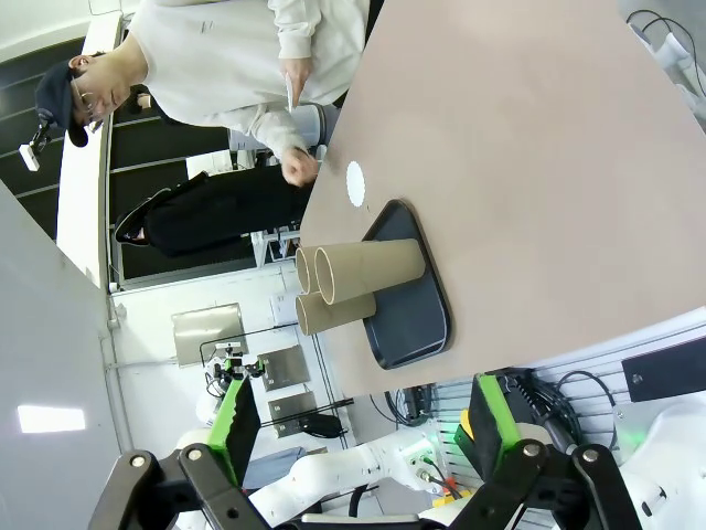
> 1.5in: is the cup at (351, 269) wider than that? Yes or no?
Yes.
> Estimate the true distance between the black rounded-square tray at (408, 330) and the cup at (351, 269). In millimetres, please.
213
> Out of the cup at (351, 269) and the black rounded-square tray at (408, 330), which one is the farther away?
black rounded-square tray
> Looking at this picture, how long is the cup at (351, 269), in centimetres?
16.8
